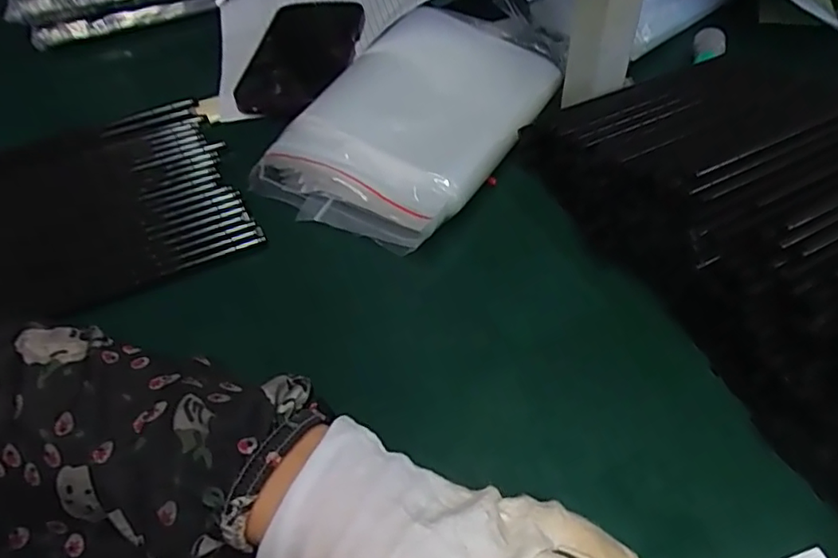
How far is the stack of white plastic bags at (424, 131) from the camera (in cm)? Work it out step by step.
Opposite edges: (482, 27), (318, 222)
Real size ≈ 18.0 cm
Size in pixels = √((482 - 318)² + (222 - 27)²) = 255 px
Focal length ≈ 580 px
Distance = focal length × real size / size in pixels = 580 × 18.0 / 255 = 40.9 cm
